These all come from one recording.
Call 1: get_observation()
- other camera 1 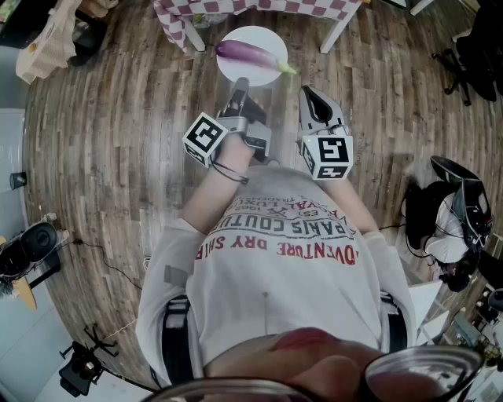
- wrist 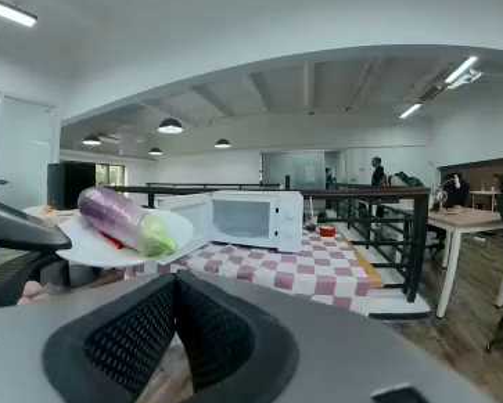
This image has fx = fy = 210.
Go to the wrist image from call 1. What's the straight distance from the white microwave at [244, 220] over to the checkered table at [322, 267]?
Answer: 0.41 metres.
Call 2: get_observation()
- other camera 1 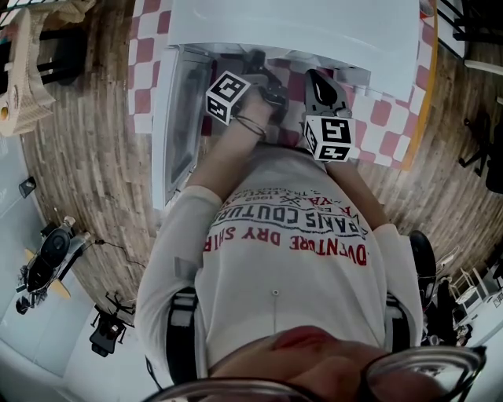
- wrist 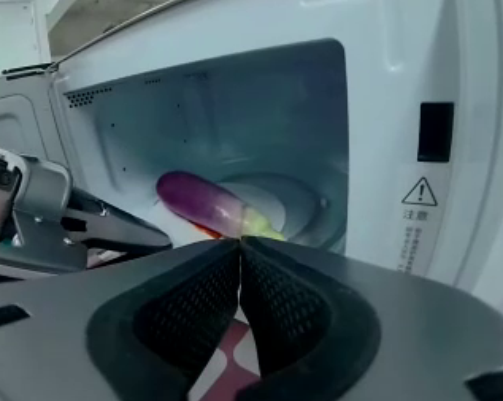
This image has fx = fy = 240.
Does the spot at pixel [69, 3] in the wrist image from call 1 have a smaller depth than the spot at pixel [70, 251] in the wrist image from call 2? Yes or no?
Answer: No.
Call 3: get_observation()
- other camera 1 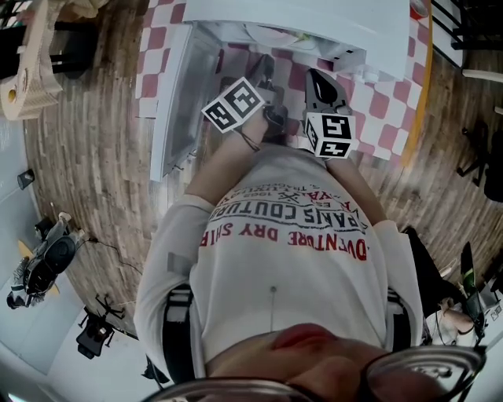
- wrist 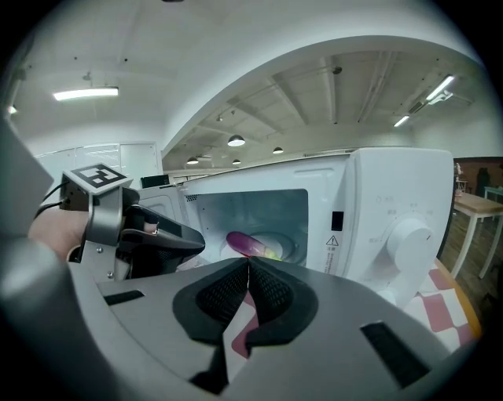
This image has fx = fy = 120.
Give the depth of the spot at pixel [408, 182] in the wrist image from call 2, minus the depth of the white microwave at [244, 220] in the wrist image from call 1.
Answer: -0.95 metres.
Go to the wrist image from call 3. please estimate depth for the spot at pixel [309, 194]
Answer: 0.12 metres.
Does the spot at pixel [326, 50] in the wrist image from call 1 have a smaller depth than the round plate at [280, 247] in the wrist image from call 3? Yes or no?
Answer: No.
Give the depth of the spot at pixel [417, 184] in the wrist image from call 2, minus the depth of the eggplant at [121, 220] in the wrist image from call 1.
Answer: -0.09 metres.
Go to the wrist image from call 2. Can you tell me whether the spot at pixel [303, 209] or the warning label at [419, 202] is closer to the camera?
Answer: The warning label at [419, 202].
